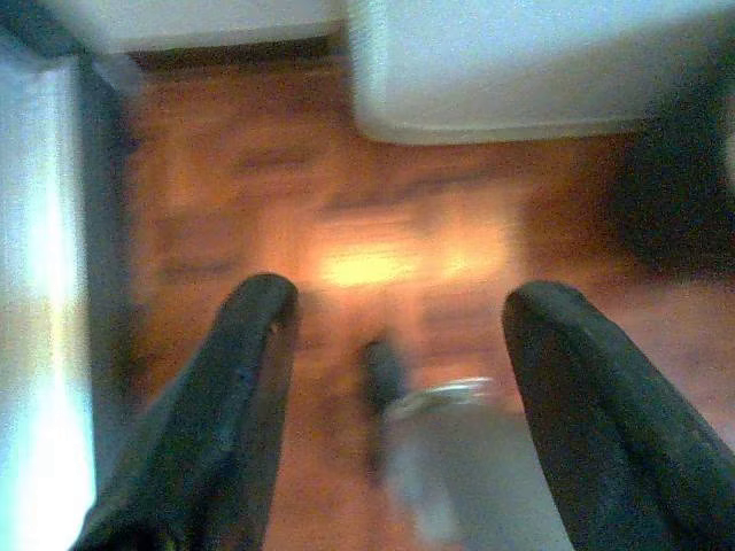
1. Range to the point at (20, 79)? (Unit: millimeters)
578 millimeters
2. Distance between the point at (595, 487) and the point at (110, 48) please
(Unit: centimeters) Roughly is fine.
82 centimeters
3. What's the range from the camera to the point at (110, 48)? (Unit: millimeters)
672 millimeters
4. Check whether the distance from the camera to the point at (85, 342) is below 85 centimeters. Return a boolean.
true
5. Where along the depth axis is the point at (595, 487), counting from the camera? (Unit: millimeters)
67 millimeters
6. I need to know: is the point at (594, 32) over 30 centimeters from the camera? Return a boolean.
true
